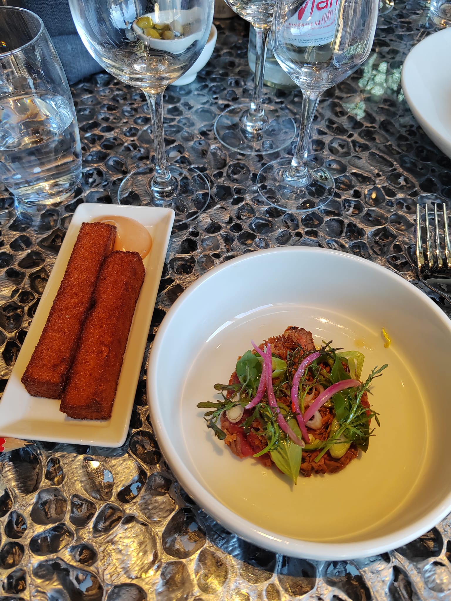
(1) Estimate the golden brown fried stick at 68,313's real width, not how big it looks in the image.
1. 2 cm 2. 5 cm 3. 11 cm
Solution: 1. 2 cm
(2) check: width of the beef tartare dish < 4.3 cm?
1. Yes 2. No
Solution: 2. No
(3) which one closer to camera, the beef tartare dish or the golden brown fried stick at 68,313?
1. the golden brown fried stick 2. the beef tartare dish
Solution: 2. the beef tartare dish
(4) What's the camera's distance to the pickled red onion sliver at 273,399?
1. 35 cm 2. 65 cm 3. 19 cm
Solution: 1. 35 cm
